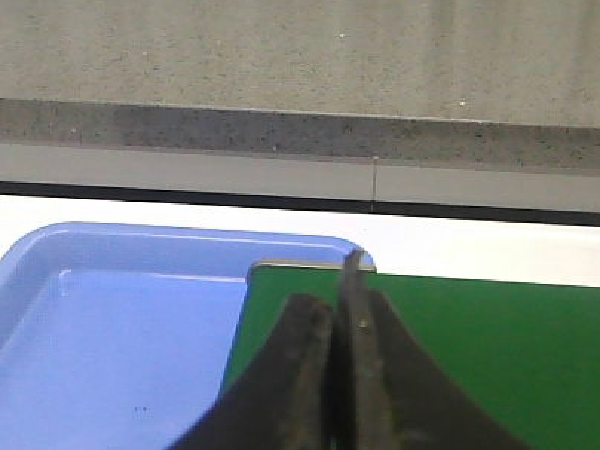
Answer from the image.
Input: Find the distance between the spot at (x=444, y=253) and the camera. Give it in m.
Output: about 0.582 m
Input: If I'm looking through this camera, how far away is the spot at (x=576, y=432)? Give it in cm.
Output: about 35.2 cm
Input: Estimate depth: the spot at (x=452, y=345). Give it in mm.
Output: about 401 mm
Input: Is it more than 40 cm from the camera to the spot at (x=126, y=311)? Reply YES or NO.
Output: YES
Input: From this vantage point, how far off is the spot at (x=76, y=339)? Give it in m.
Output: about 0.498 m
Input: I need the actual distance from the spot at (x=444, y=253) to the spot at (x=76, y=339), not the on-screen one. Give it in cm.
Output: about 28.1 cm
